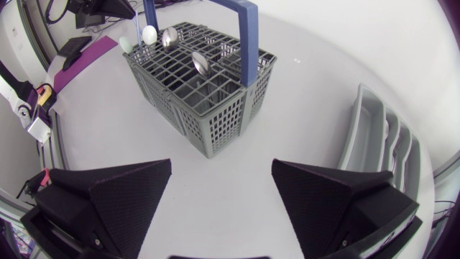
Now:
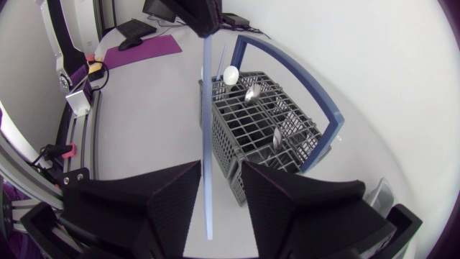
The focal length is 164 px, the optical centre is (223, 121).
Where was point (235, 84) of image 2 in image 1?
[156, 41]
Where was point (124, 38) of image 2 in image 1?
[65, 58]
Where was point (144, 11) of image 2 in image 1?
[77, 27]
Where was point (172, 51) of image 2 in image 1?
[109, 47]
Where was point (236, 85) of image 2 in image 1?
[158, 42]
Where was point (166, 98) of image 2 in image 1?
[111, 88]
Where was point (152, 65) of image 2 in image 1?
[94, 68]
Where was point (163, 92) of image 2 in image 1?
[108, 85]
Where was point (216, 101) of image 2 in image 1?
[143, 63]
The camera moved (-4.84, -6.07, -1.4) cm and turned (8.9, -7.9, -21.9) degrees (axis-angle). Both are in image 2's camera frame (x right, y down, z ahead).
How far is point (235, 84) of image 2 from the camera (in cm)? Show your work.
In image 1: (156, 41)
Lens distortion: too large to triangulate
Depth ≈ 29.1 cm
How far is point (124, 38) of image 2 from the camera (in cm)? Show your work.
In image 1: (65, 58)
Lens distortion: too large to triangulate
Depth ≈ 71.1 cm
